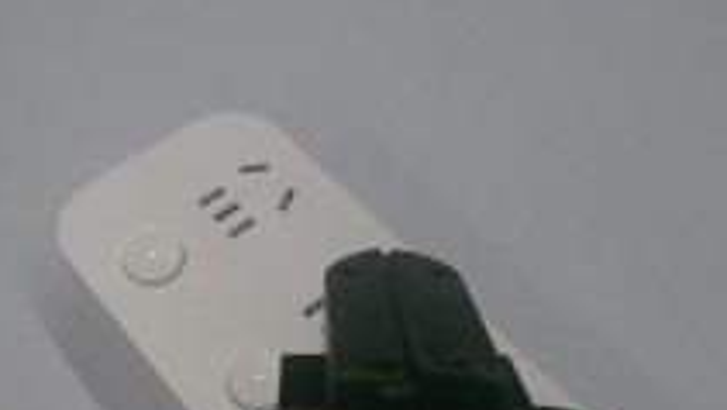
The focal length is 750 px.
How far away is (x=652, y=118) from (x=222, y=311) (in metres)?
0.168

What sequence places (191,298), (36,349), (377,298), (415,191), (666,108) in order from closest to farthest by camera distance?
(377,298) < (191,298) < (36,349) < (415,191) < (666,108)

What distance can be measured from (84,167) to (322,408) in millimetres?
186

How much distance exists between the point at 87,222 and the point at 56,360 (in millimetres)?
41

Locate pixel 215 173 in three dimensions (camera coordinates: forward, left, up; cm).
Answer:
(19.7, 4.0, 0.8)

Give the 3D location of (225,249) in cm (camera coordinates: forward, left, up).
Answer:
(18.3, 3.4, -1.1)

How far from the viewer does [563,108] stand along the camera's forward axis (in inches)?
10.40

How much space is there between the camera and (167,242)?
181 millimetres

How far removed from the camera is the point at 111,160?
23.7cm

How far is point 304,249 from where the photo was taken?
18.5cm

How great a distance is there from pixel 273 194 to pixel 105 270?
47 millimetres

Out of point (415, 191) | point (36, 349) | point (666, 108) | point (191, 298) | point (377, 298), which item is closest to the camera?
point (377, 298)

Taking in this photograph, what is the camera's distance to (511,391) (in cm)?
7.8

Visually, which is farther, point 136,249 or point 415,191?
point 415,191

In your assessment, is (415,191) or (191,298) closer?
(191,298)

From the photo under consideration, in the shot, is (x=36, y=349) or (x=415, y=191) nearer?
(x=36, y=349)

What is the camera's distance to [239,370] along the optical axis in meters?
0.164

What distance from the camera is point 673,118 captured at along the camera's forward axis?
0.868ft

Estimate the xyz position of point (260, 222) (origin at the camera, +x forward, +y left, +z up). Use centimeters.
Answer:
(18.9, 2.7, -0.5)

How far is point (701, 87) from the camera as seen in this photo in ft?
0.901

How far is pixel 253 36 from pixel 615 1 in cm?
13.8

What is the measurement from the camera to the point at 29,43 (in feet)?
0.874

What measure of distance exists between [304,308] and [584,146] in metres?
0.125
